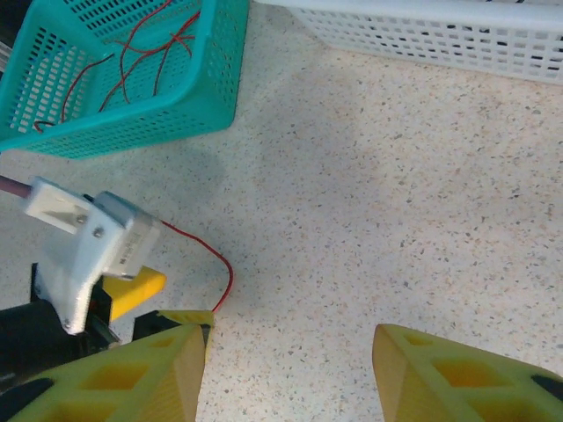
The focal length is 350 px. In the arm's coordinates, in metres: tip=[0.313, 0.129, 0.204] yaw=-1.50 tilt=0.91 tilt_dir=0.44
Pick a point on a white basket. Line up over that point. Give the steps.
White basket: at (497, 37)
Spot straight below the gripper: (397, 345)
Error right in the image ≈ 0.096 m
Error up in the image ≈ 0.181 m
Image right, in the arm's axes = (cos(yaw), sin(yaw)) = (cos(-1.50), sin(-1.50)) = (0.071, -0.997)
Image up, in the arm's axes = (-sin(yaw), cos(yaw)) = (0.997, 0.071)
Move = error right · image right + error up · image up = 0.096 · (0.071, -0.997) + 0.181 · (0.997, 0.071) = (0.187, -0.083) m
New position = tip + move = (0.313, 0.129) + (0.187, -0.083) = (0.500, 0.046) m
Length of the move = √(0.187² + (-0.083)²) = 0.205 m
Lined up before moving (within 0.02 m)? 0.205 ≥ 0.02, so no
